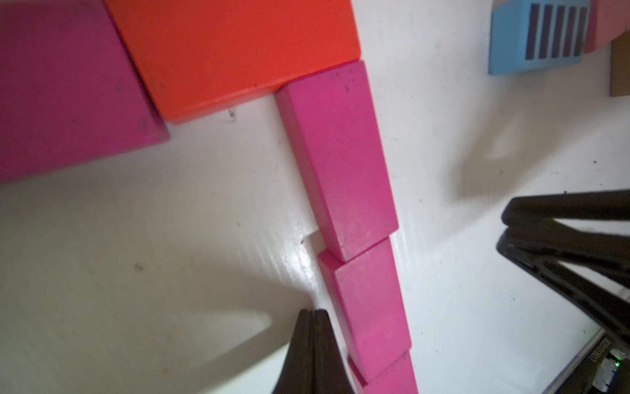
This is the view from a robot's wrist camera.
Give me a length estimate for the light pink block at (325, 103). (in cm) 5.9 centimetres
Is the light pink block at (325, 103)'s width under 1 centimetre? no
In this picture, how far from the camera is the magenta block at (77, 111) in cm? 4.8 centimetres
